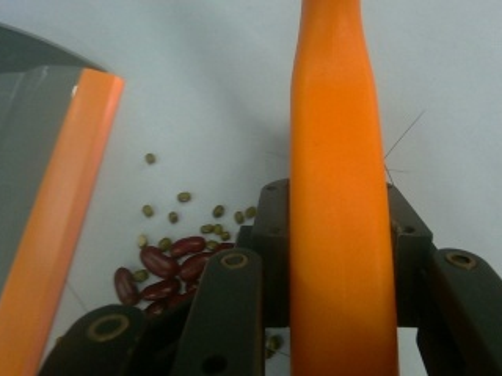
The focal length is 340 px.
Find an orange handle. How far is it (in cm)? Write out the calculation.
Pixel: (341, 262)
Edges: (291, 187), (385, 187)
Apparent size = 385 − 291 = 94 px
Real size ≈ 2.2 cm
Depth = focal length × real size / apparent size = 340 × 2.2 / 94 = 8.0 cm
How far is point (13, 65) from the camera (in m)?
0.154
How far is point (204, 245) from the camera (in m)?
0.136
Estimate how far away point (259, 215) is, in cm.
8.7
